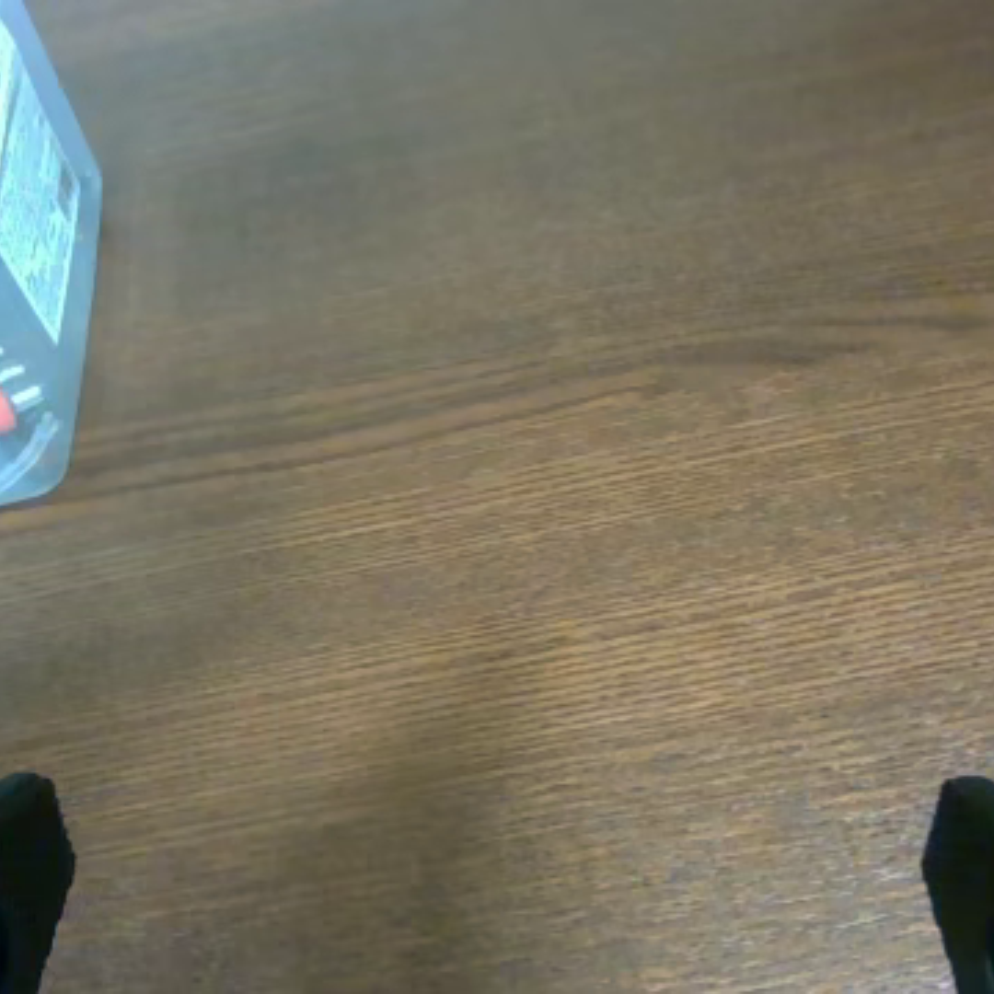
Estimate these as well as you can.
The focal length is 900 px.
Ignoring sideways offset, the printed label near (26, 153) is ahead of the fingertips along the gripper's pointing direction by 8.6 inches.
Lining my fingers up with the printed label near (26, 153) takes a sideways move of 5.7 inches left.
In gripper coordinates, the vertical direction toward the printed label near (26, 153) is up.
